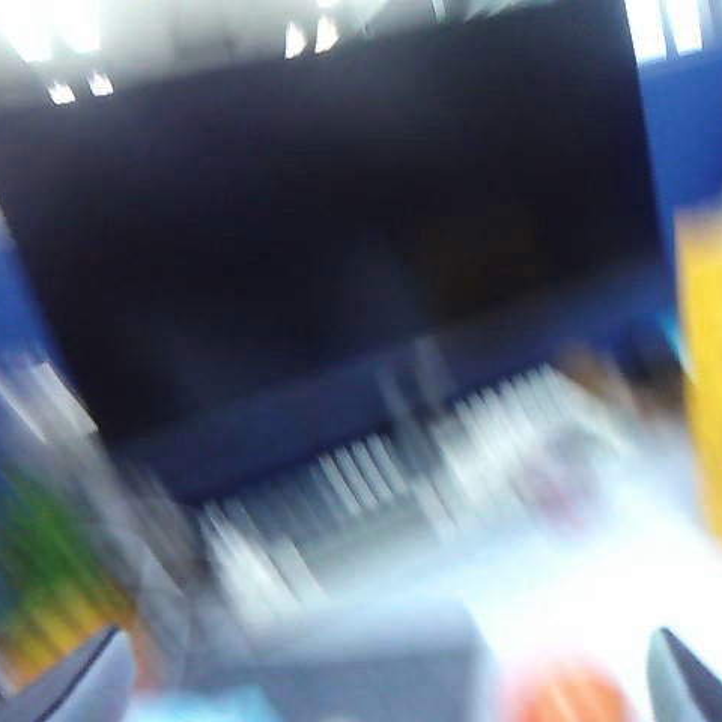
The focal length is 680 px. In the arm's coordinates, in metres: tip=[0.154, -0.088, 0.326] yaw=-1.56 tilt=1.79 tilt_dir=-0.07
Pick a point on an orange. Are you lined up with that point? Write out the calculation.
Orange: pixel (566, 695)
Going straight down, the gripper lands: below the picture
Gap right in the picture: about 0.006 m
Gap up in the picture: about 0.230 m
Picture right, in the arm's axes = (cos(yaw), sin(yaw)) = (cos(-1.56), sin(-1.56)) = (0.011, -1.000)
Picture up, in the arm's axes = (-sin(yaw), cos(yaw)) = (1.000, 0.011)
Move = gap right * picture right + gap up * picture up = 0.006 * (0.011, -1.000) + 0.230 * (1.000, 0.011) = (0.230, -0.003) m
New position = tip + move = (0.154, -0.088) + (0.230, -0.003) = (0.384, -0.091) m
Distance to move = sqrt(0.230^2 + (-0.003)^2) = 0.230 m
Lined up (within 0.02 m)? 0.230 >= 0.02, so no
